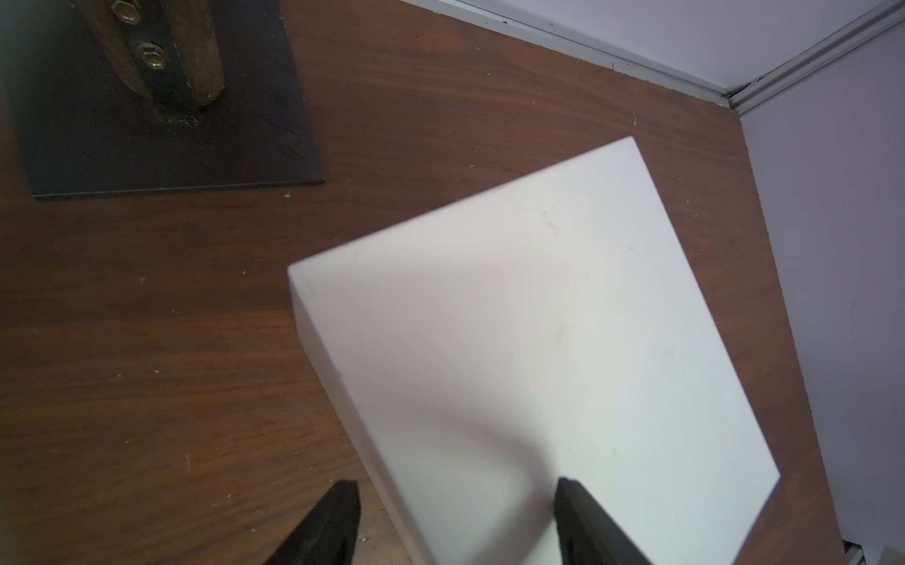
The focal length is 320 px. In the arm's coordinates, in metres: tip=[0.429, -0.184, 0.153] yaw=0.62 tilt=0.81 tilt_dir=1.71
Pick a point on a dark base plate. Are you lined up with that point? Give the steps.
Dark base plate: pixel (95, 146)
Spot straight below the gripper: (452, 481)
Error right in the picture ≈ -0.157 m
Error up in the picture ≈ 0.147 m
Picture right, in the arm's axes = (cos(yaw), sin(yaw)) = (cos(0.62), sin(0.62)) = (0.814, 0.581)
Picture up, in the arm's axes = (-sin(yaw), cos(yaw)) = (-0.581, 0.814)
Move = error right × picture right + error up × picture up = -0.157 × (0.814, 0.581) + 0.147 × (-0.581, 0.814) = (-0.213, 0.028) m
Goal = tip + move = (0.429, -0.184) + (-0.213, 0.028) = (0.216, -0.156) m
Distance to move = √((-0.213)² + 0.028²) = 0.215 m
Lined up (within 0.02 m)? 0.215 ≥ 0.02, so no
